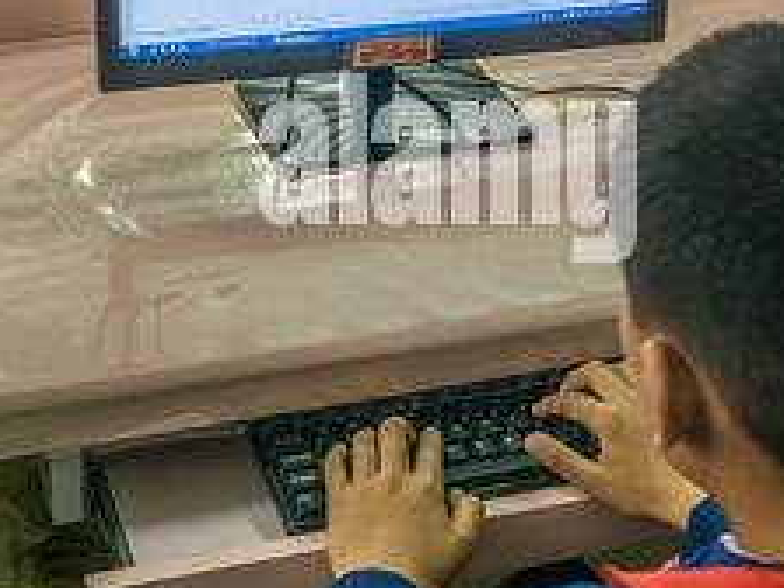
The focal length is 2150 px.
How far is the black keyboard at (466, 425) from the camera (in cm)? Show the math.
Opposite edges: (266, 486), (581, 430)
Physical span ≈ 22.1 cm
Apparent span = √((581 - 266)² + (486 - 430)²) = 320 px
Distance = focal length · physical span / apparent span = 2150 · 22.1 / 320 = 148.5 cm
